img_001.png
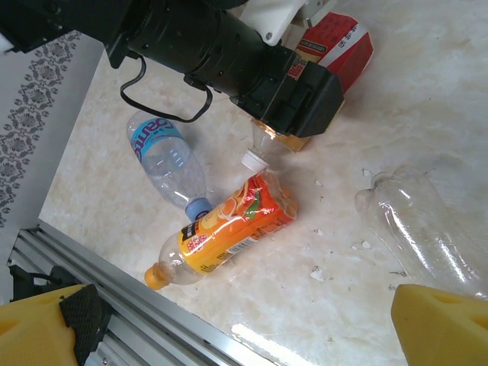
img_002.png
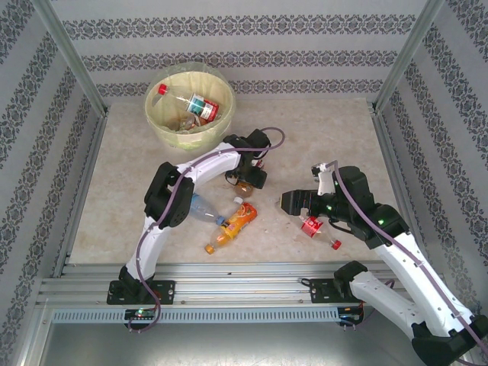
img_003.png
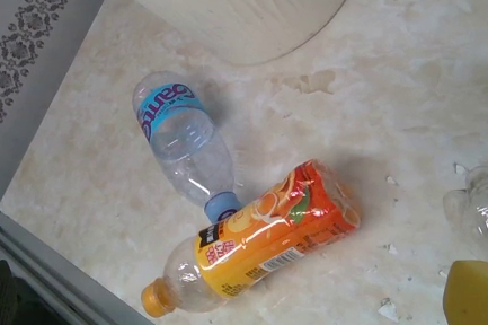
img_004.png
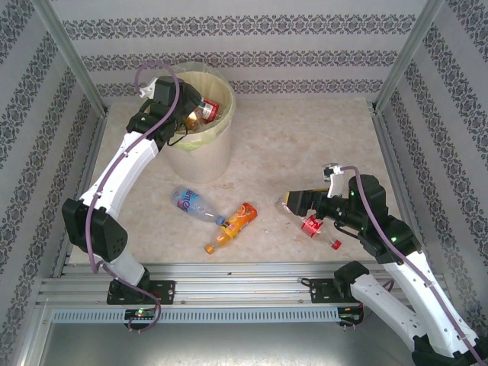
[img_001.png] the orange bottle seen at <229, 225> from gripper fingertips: 0.216 metres
